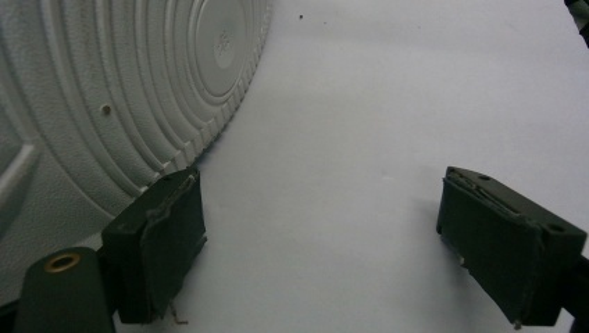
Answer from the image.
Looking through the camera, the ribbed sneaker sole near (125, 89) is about 71 millimetres away.
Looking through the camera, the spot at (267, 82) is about 139 millimetres away.
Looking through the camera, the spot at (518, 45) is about 147 millimetres away.
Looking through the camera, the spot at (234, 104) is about 125 millimetres away.
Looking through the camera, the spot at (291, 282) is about 97 millimetres away.
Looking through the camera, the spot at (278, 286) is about 96 millimetres away.
